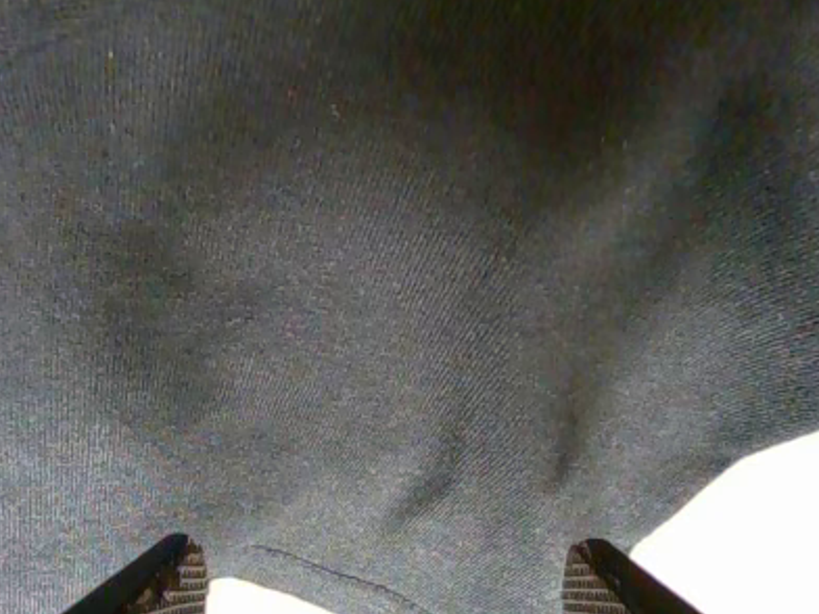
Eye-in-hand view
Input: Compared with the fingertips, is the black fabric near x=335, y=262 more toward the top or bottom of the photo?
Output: top
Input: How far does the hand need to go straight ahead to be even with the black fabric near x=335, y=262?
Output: around 2.3 centimeters
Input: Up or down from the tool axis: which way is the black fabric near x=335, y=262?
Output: up
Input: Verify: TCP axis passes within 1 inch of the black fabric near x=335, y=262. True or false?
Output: false
